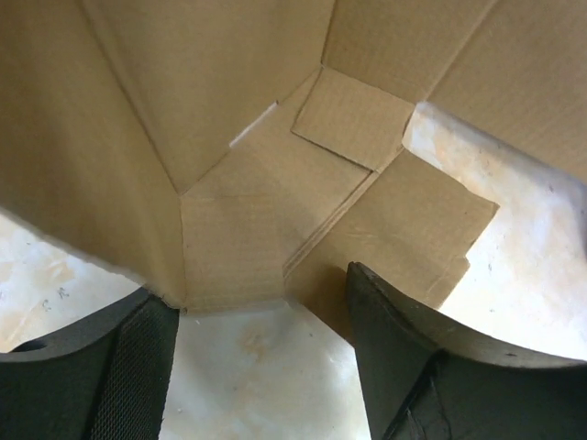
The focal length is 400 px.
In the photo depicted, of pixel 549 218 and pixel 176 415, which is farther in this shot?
pixel 549 218

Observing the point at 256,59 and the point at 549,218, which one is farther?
the point at 549,218

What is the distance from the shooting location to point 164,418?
14.1 centimetres

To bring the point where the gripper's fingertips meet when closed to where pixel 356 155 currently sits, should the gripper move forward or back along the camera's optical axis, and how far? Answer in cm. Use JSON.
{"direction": "forward", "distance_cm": 2.3}

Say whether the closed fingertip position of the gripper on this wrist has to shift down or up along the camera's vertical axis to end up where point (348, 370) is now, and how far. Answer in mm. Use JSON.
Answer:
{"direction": "down", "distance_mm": 41}

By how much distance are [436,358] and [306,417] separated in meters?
0.096

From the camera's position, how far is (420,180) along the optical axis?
0.577 feet

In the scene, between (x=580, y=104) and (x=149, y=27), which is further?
(x=580, y=104)

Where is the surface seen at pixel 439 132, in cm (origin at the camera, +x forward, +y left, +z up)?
(19.1, -6.9, 4.1)

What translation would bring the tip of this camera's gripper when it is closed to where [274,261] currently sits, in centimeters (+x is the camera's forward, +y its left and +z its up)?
(0.7, -0.3, 0.3)

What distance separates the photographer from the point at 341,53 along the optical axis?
0.172 m

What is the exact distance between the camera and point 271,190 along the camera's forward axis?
16.4 centimetres

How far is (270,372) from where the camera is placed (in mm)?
153

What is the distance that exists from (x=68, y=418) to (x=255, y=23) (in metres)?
0.115

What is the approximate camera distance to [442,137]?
19.1 cm

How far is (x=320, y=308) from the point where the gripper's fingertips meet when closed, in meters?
0.027

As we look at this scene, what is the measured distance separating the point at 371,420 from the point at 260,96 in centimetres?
12.1

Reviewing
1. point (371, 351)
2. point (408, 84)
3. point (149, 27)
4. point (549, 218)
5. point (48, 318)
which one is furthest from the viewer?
point (549, 218)

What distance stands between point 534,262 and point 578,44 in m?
0.096

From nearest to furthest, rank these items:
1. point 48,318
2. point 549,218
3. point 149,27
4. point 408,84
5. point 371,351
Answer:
point 149,27 < point 371,351 < point 48,318 < point 408,84 < point 549,218

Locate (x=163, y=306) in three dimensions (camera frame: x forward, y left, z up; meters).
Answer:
(0.117, 0.039, -0.026)

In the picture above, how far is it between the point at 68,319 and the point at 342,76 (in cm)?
15.2

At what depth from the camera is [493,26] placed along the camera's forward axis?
139 millimetres

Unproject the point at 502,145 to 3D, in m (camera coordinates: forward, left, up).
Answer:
(0.197, -0.100, 0.036)

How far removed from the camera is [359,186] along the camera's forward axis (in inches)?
6.71

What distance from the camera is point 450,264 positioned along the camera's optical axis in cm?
16.9

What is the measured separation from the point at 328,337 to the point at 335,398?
0.023 m
